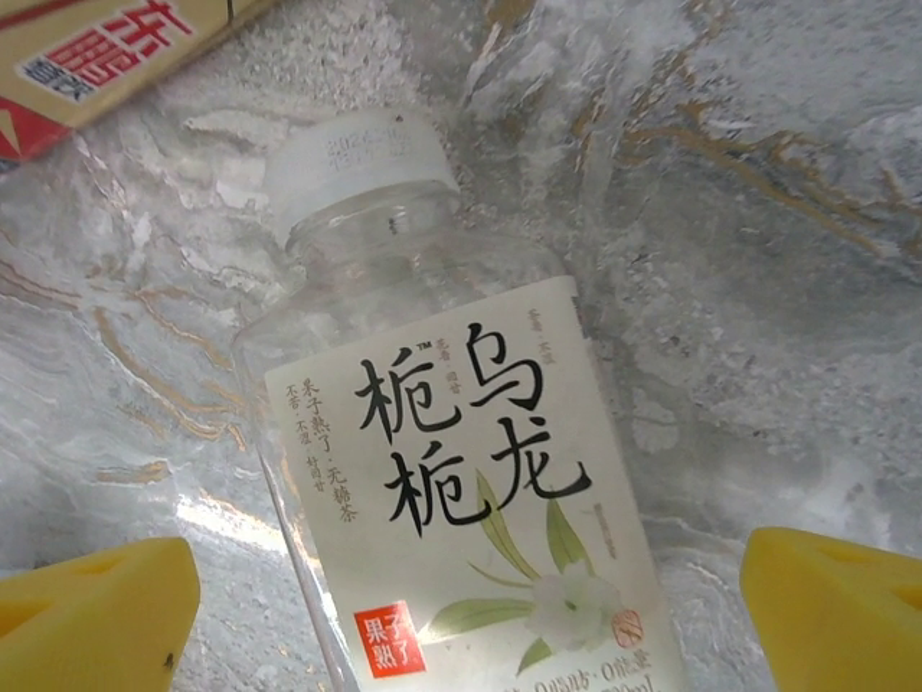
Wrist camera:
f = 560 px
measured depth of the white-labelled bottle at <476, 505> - 0.10 metres
